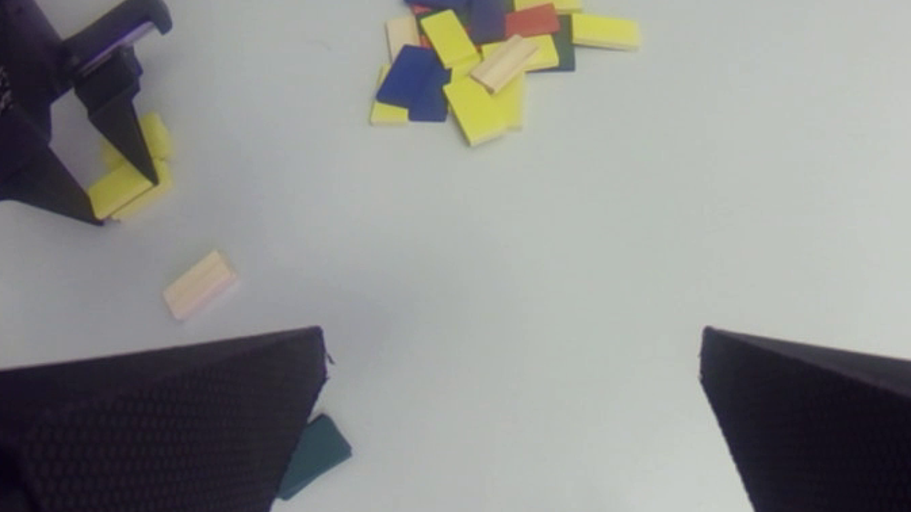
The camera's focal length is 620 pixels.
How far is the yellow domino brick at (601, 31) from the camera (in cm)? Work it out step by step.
Real size: about 4.1 cm
Edges: (573, 29), (639, 35)
Apparent size = sqrt((639 - 573)^2 + (35 - 29)^2) = 66 px
Depth = focal length * real size / apparent size = 620 * 4.1 / 66 = 38.5 cm
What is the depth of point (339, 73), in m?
0.365
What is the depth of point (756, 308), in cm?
28.4
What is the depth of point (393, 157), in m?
0.333
